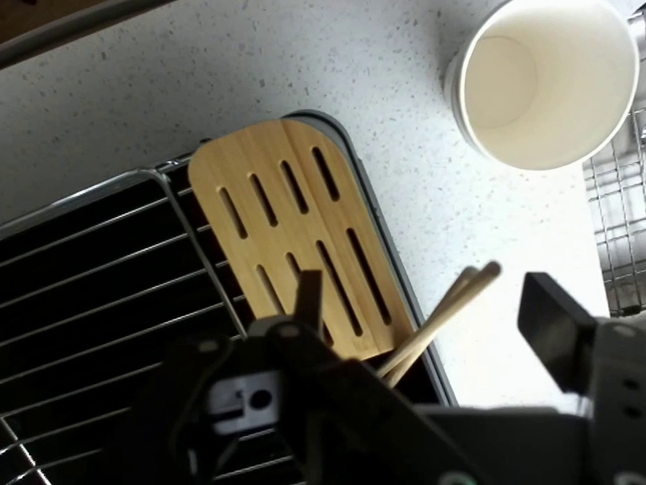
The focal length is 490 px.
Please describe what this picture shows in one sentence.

The picture shows a dark robotic gripper above a speckled light countertop, with a slotted wooden board and a pair of thin wooden sticks on a dark rack with metal wires, and an empty white cup nearby.

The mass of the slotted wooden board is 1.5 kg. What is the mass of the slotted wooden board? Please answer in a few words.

1.5 kg

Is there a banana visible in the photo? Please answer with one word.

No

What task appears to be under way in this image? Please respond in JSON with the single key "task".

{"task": "manipulating wooden items at a wire rack with a robotic gripper"}

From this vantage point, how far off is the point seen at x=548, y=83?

About 323 mm from the camera.

